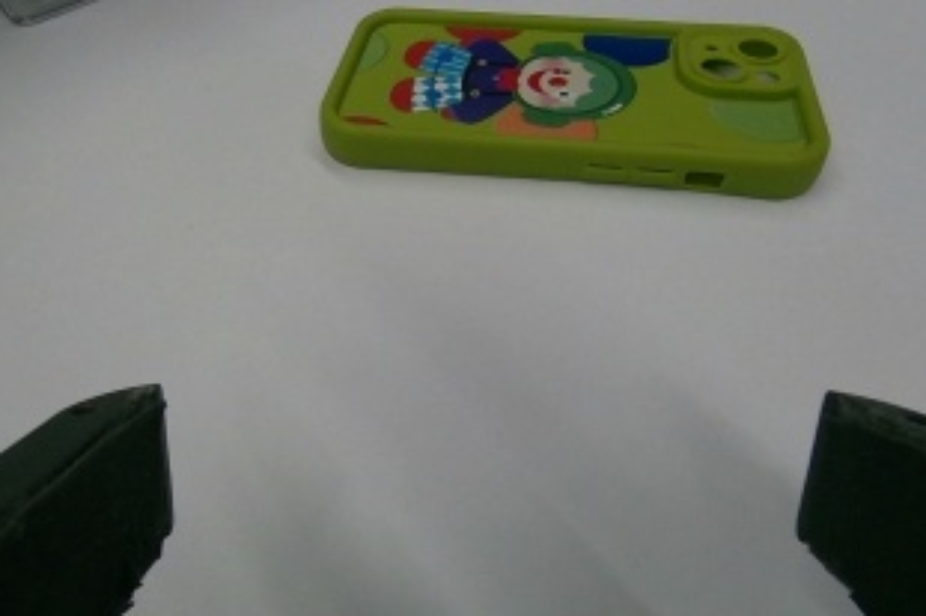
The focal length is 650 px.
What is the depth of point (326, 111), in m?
0.202
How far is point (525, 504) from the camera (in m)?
0.137
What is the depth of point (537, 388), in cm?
15.4
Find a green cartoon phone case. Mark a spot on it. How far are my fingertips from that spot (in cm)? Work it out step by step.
Where the fingertips would meet: at (471, 395), depth ≈ 11.2 cm
Green cartoon phone case: at (468, 93), depth ≈ 20.6 cm
Forward = object depth − fingertip depth = 20.6 − 11.2 = 9.4 cm
Right of the fingertips ≈ 0.7 cm
Down from the fingertips ≈ -9.1 cm
Straight-line distance = √(forward² + right² + down²) = √(9.4² + 0.7² + (-9.1)²) = 13.1 cm
